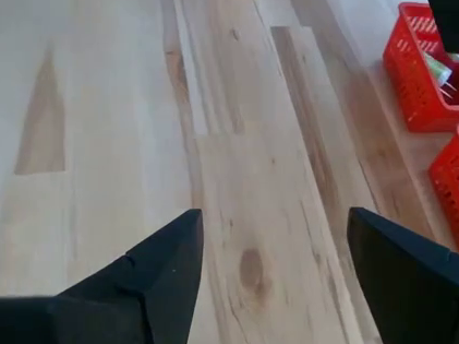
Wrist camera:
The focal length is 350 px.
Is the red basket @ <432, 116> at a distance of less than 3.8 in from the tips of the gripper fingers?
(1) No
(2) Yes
(1)
